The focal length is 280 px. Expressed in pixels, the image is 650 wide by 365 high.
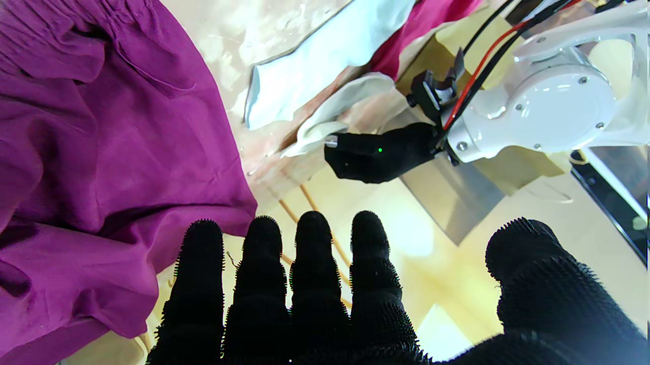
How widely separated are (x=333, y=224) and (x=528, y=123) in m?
0.477

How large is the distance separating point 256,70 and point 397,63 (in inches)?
8.14

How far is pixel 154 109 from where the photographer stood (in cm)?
13.9

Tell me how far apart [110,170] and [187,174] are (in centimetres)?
6.1

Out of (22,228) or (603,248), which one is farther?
(603,248)

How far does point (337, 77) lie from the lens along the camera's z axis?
0.284 m

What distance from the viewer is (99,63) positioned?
0.101m

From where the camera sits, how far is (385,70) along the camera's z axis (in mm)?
328

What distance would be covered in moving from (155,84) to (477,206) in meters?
0.873

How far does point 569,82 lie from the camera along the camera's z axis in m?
0.218

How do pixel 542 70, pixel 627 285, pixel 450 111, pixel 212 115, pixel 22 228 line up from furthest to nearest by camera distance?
pixel 627 285 > pixel 450 111 > pixel 542 70 > pixel 212 115 > pixel 22 228

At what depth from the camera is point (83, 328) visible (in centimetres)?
30.6

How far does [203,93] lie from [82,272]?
18.4cm

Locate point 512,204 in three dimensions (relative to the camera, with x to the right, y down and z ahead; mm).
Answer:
(588, 58, 849)

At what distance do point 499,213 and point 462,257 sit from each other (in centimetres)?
20.4

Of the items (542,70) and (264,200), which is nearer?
(542,70)

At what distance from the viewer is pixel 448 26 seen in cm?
41.2

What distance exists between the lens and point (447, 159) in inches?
32.50

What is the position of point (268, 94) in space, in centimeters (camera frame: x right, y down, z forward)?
(-4.0, -7.1, 21.5)

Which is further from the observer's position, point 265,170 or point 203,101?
point 265,170

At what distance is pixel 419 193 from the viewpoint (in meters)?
0.769

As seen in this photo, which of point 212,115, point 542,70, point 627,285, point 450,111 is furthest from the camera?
point 627,285

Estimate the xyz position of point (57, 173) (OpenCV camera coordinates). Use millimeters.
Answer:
(-117, -5, 121)
